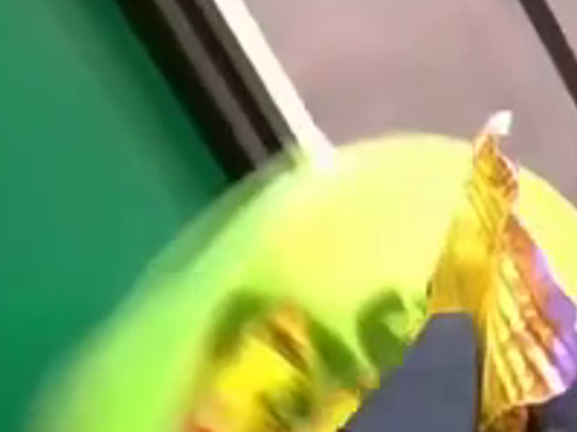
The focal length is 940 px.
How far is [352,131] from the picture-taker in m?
1.470

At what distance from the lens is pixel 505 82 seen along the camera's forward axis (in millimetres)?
1689

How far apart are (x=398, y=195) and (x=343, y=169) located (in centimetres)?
1.6

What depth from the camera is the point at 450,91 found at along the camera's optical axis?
160.8 cm

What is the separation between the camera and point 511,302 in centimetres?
9.6

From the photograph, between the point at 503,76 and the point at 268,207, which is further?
the point at 503,76

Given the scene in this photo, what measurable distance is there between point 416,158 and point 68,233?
0.118 m

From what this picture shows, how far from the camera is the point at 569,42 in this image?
182.2cm

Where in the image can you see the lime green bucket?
(323,352)

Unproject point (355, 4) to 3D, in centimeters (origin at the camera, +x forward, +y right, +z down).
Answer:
(152.2, 11.3, -34.5)

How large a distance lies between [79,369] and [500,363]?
19.9 cm

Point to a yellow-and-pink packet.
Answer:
[500,262]

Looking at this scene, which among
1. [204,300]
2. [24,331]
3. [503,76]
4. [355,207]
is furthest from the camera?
[503,76]

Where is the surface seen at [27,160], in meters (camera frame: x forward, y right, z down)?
(0.272, -0.072, -0.016)

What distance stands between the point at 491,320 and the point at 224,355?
77mm

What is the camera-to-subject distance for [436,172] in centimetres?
20.2

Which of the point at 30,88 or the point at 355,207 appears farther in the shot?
the point at 30,88

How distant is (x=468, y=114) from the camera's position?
1.620 metres

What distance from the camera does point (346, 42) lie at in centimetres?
149.8
